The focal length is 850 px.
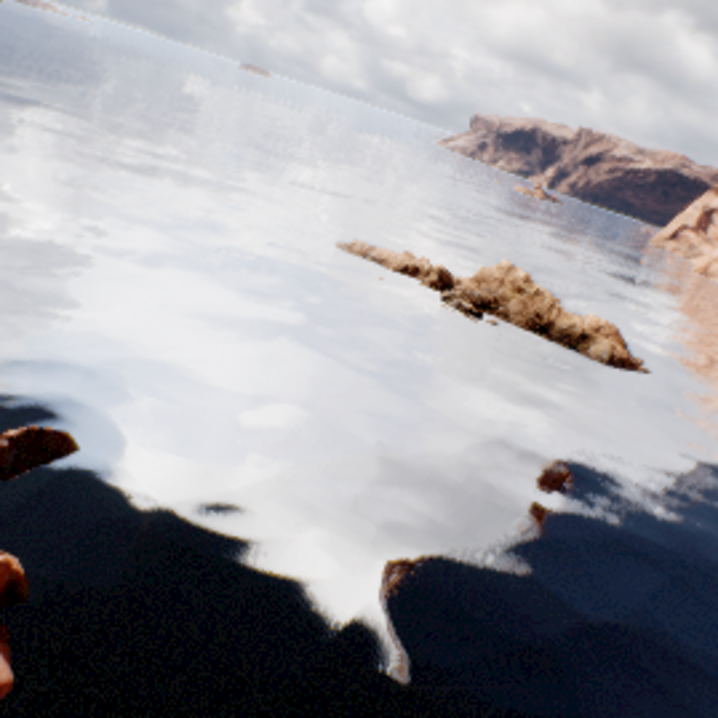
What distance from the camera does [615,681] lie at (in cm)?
1567

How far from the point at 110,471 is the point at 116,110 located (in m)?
65.3

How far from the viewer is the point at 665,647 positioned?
17.4m

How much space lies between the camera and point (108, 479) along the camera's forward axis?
55.3 feet

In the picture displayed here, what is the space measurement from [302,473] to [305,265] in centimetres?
2163

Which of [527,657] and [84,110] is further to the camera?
[84,110]

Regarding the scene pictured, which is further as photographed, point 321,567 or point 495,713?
point 321,567

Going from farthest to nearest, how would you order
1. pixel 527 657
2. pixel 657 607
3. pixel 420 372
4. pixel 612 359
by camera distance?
pixel 612 359 → pixel 420 372 → pixel 657 607 → pixel 527 657

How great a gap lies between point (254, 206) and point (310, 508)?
1392 inches

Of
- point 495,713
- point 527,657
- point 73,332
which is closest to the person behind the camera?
point 495,713

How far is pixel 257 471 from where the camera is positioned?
19103mm

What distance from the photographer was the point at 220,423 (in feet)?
68.5

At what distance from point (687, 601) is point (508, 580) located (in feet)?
15.6

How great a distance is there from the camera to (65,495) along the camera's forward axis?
626 inches

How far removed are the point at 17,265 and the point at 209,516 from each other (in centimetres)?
1463

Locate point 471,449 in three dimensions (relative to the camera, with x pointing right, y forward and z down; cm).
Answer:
(320, 2436, 255)

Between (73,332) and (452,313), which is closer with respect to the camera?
(73,332)

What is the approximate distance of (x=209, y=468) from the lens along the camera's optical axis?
18.5 m

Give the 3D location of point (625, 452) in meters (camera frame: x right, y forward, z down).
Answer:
(8.91, 28.44, 3.08)

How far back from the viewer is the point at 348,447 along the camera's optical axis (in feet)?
71.8

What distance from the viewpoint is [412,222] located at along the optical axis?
65926mm

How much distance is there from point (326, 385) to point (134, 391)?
6417 millimetres

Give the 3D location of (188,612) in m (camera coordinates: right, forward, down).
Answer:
(-2.72, 13.86, 4.02)
